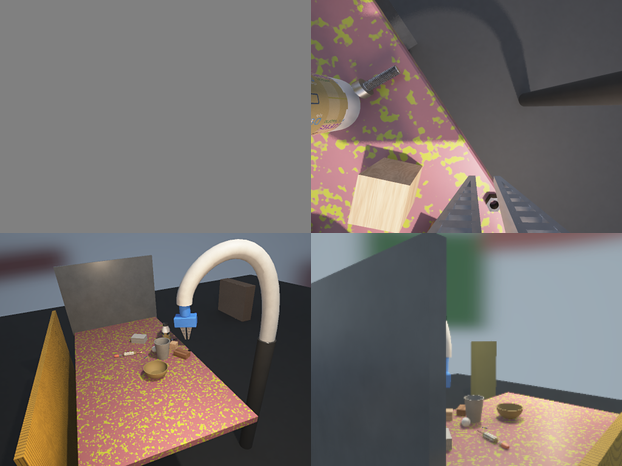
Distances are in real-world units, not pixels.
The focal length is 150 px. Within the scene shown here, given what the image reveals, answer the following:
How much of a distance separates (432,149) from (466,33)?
0.994 metres

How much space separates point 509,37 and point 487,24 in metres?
0.161

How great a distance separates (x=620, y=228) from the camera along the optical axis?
3.555 ft

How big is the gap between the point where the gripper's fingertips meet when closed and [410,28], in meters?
1.096

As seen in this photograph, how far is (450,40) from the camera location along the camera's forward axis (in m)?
0.959

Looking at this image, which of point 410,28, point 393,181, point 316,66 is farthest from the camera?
point 410,28

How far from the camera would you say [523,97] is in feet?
3.046

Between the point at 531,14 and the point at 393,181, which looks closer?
the point at 393,181

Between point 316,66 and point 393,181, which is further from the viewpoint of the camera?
point 316,66

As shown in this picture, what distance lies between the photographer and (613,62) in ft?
3.318

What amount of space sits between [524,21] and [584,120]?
767 millimetres

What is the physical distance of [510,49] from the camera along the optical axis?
0.978 metres

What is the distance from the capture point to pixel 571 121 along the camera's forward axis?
1023mm

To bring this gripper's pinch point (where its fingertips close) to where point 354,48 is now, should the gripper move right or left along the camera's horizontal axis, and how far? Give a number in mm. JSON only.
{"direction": "left", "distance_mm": 108}

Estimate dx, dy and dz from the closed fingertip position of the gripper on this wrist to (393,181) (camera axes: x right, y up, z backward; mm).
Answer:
(-61, -6, -10)

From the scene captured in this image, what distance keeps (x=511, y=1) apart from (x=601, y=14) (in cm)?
60.2

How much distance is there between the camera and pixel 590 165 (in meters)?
1.047

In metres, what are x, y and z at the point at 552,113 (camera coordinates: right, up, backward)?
(0.574, 0.021, -1.014)

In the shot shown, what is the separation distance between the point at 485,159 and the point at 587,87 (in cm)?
71.2

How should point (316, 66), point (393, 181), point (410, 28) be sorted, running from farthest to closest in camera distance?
point (410, 28) → point (316, 66) → point (393, 181)

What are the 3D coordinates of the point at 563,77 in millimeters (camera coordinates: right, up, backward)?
(645, 256, -1003)

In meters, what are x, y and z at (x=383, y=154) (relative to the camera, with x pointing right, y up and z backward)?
(-0.075, -0.034, -0.137)

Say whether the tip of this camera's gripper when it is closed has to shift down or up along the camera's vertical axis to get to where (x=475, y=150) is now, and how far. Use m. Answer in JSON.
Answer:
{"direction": "down", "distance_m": 0.182}

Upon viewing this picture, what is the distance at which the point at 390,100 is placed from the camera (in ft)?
0.443

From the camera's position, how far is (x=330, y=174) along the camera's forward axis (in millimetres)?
136

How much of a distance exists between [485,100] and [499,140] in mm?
285
